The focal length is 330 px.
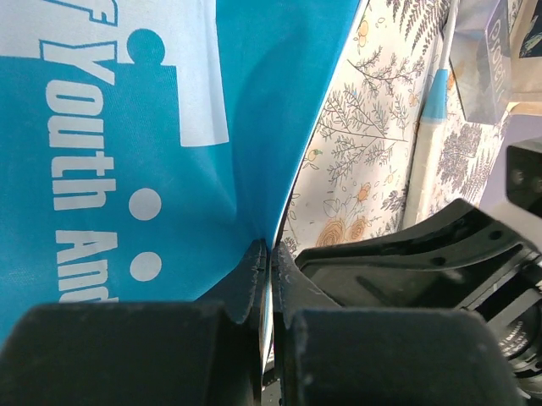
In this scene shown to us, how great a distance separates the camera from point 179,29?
0.125 m

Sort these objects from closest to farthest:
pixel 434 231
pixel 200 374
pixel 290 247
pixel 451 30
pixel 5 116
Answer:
pixel 200 374 < pixel 5 116 < pixel 434 231 < pixel 290 247 < pixel 451 30

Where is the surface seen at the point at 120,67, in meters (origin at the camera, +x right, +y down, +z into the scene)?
(-0.055, -0.050, 0.118)

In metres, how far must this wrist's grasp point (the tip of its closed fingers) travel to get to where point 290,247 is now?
0.099

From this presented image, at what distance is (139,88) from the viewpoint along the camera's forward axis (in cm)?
12.3

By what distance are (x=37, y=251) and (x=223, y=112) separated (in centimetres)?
8.9

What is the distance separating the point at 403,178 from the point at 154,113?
28.7cm

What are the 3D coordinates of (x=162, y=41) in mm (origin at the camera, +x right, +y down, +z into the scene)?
(-41, -62, 123)

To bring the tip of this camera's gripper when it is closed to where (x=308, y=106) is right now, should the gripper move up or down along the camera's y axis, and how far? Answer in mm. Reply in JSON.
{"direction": "up", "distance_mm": 59}

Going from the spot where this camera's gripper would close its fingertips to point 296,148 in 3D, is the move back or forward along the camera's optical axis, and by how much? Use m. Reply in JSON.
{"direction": "back", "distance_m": 0.018}

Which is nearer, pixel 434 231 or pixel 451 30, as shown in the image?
pixel 434 231

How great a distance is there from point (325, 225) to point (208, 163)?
0.486ft

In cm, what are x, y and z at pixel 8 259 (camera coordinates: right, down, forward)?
(-9.0, 1.8, 11.2)

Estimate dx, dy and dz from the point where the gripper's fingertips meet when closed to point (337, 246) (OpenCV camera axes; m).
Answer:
(0.044, 0.007, 0.066)

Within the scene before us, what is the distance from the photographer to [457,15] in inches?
11.54

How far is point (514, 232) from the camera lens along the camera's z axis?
17.3cm

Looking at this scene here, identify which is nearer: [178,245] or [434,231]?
[178,245]

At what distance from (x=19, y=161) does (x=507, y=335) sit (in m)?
0.250

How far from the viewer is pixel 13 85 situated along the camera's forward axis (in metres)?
0.100

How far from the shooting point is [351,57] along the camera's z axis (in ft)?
0.738

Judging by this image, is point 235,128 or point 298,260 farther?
point 298,260

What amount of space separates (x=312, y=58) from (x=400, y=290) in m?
0.138

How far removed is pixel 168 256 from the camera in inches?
5.78

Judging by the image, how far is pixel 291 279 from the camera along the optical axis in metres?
0.097

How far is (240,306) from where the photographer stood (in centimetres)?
7.6

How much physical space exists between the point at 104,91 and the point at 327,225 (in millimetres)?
196

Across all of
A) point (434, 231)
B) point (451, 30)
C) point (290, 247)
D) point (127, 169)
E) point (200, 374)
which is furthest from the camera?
point (451, 30)
